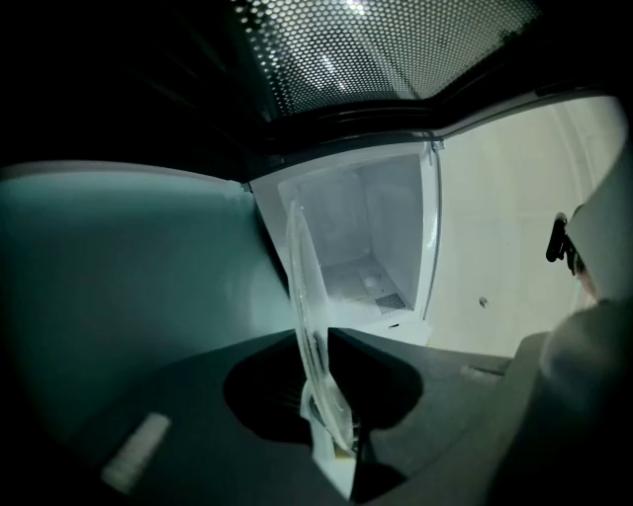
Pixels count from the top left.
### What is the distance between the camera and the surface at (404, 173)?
18.9 cm

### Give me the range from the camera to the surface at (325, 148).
11.7 cm

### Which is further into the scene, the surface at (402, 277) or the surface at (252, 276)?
The surface at (402, 277)

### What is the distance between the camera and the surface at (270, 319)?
16.2 cm

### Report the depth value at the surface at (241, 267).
13.7 cm

